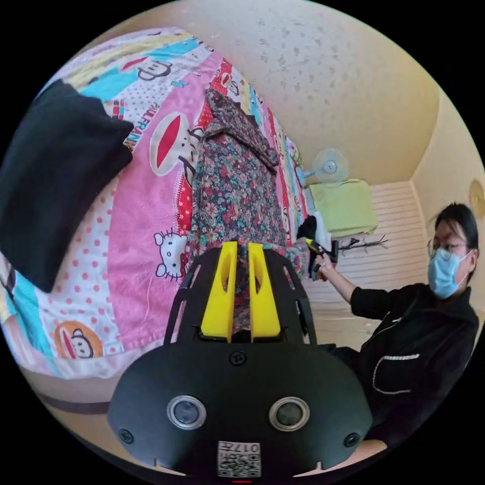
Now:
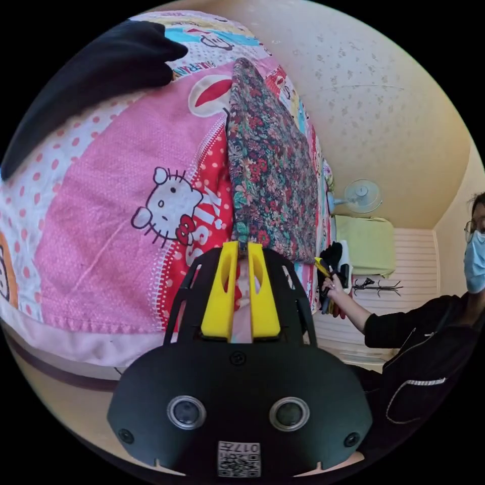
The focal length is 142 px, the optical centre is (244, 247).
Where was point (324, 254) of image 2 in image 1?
[302, 229]
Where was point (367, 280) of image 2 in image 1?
[352, 240]
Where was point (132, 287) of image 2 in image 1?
[168, 307]
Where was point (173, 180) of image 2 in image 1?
[167, 238]
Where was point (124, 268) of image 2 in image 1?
[161, 300]
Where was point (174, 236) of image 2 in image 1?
[180, 274]
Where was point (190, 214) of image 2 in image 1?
[184, 252]
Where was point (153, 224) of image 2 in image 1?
[168, 272]
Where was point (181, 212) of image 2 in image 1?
[179, 253]
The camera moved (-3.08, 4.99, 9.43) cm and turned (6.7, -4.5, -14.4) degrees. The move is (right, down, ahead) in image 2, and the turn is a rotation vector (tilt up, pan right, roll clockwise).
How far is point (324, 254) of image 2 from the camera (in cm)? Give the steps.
Match in image 1: (302, 229)
Lens distortion: too large to triangulate
Depth by eye ≈ 82.4 cm
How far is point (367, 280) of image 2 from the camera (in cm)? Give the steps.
Match in image 1: (352, 240)
Lens distortion: too large to triangulate
Depth by eye ≈ 158.7 cm
